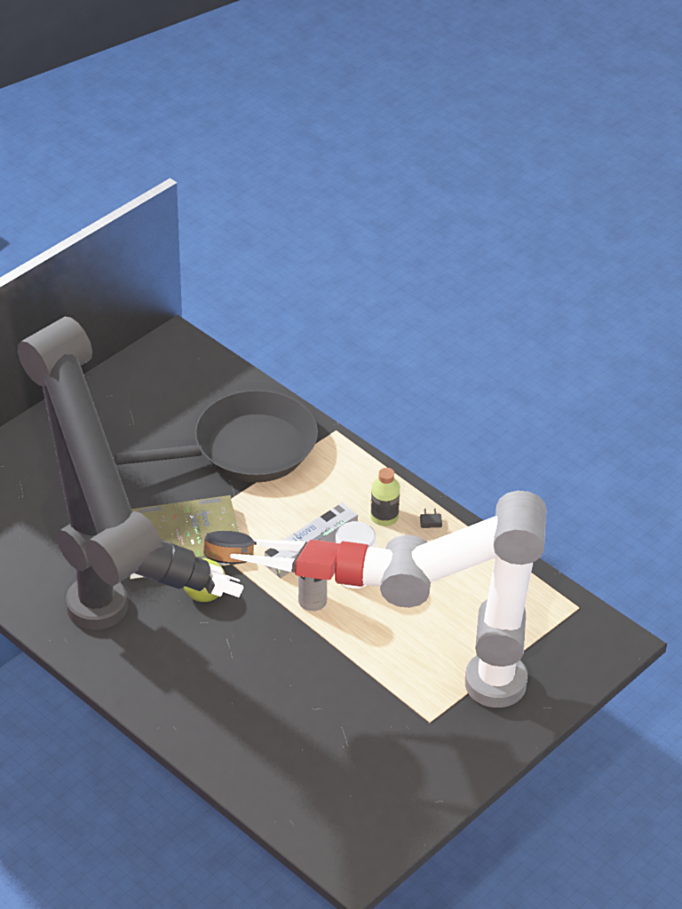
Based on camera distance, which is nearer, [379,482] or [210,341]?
[379,482]

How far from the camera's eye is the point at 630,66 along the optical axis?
6.585m

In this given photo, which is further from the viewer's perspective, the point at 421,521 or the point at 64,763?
the point at 64,763

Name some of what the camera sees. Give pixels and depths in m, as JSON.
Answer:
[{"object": "can", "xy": [227, 546], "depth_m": 3.800}, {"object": "plug", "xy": [431, 520], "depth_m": 4.285}]

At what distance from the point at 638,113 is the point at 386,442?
5.092 feet

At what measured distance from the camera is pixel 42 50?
6.453 metres

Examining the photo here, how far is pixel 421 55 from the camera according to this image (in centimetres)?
660.4

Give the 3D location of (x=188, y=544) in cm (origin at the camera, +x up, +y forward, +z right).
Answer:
(-16.8, 420.1, -28.3)

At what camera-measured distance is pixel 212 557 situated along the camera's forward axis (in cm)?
381.2

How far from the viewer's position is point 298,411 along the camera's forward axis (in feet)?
14.665

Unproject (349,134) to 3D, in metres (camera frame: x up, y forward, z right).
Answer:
(0.896, 6.319, 0.024)

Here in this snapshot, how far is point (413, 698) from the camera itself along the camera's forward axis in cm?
399.1

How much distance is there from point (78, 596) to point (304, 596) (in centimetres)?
41.0

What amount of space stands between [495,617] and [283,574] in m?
0.507

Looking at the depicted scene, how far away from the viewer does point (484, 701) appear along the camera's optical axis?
3.970m

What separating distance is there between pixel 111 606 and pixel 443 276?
205.5 centimetres

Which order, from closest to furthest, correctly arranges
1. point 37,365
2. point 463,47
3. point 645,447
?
point 37,365 < point 645,447 < point 463,47

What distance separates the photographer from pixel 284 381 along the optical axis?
557.9cm
